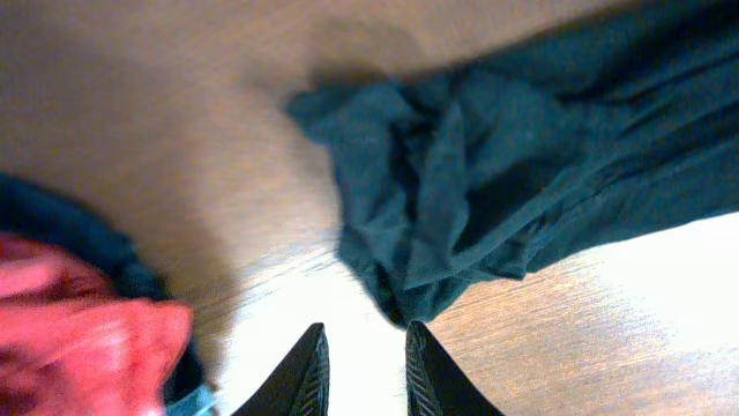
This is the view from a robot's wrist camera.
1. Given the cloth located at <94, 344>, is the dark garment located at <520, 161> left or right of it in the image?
Right
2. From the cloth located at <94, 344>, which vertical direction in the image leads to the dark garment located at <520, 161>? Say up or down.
Up
